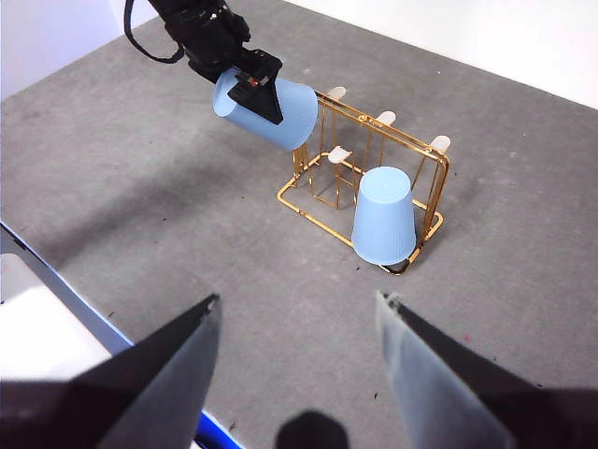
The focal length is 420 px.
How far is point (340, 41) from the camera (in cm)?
89.7
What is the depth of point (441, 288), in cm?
54.8
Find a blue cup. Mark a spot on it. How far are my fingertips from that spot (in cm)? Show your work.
Where the fingertips would meet: at (305, 304), depth: about 13.4 cm
Blue cup: at (383, 238), depth: about 48.3 cm
Ahead = object depth - fingertip depth = 48.3 - 13.4 = 34.9 cm
Right of the fingertips: about 8.9 cm
Down from the fingertips: about -0.9 cm
Straight-line distance = sqrt(ahead^2 + right^2 + down^2) = sqrt(34.9^2 + 8.9^2 + (-0.9)^2) = 36.0 cm
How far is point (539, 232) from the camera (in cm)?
59.2
